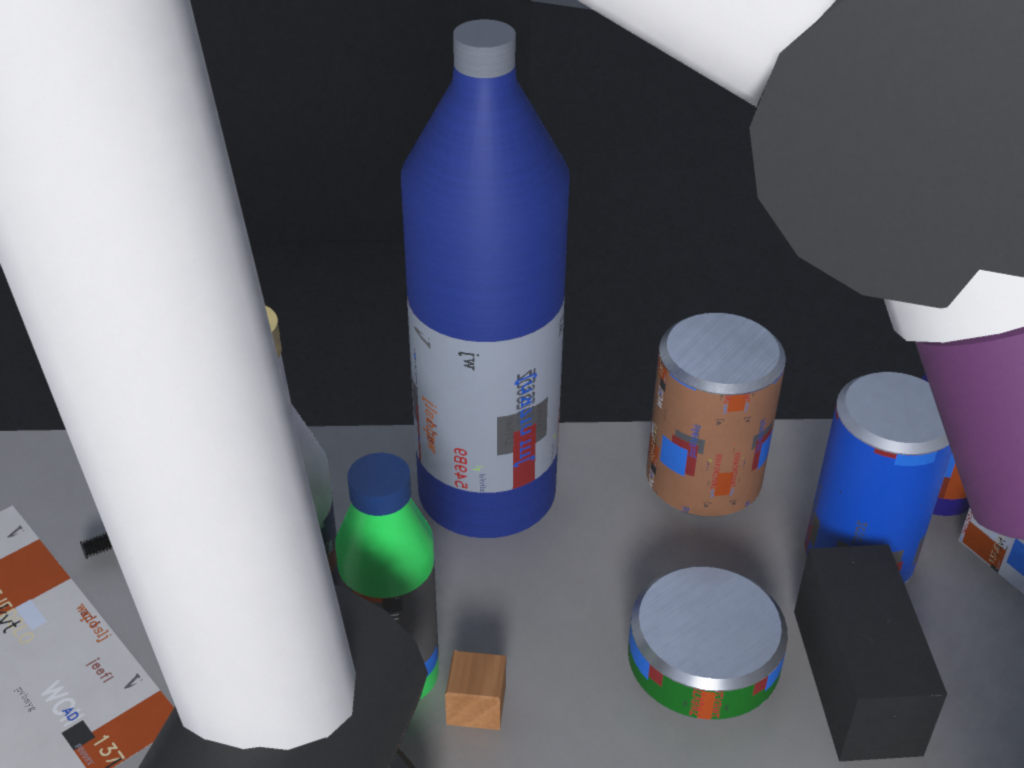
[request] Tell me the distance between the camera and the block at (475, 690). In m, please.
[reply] 0.680
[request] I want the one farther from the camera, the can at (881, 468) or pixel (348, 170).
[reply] pixel (348, 170)
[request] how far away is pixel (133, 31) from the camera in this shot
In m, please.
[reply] 0.336
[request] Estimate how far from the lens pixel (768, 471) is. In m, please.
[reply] 0.845
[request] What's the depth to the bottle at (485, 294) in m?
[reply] 0.677
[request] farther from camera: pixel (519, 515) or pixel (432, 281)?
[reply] pixel (519, 515)
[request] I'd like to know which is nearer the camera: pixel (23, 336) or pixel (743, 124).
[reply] pixel (23, 336)
